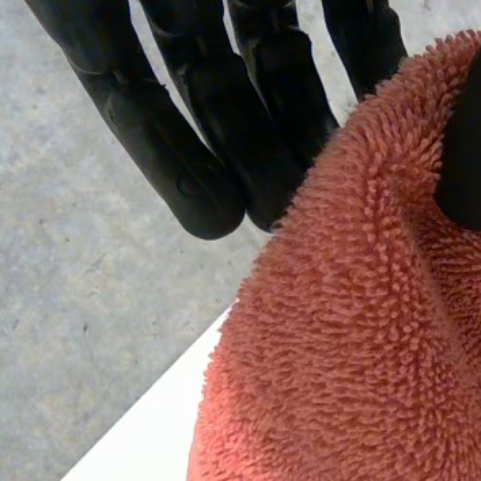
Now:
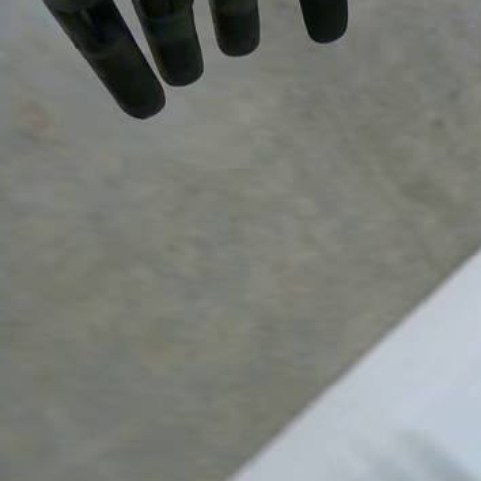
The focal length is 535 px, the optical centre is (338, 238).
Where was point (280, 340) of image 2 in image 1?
[102, 338]
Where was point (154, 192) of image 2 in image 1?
out of view
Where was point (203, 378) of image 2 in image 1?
[19, 385]
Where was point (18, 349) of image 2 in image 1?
out of view
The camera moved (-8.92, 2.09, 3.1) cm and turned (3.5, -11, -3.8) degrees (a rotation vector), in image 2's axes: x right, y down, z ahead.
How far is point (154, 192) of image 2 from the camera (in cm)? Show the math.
In image 1: out of view, so can't triangulate
Estimated depth: about 54.6 cm
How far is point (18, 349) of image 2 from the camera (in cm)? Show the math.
In image 1: out of view, so can't triangulate
Estimated depth: about 51.4 cm
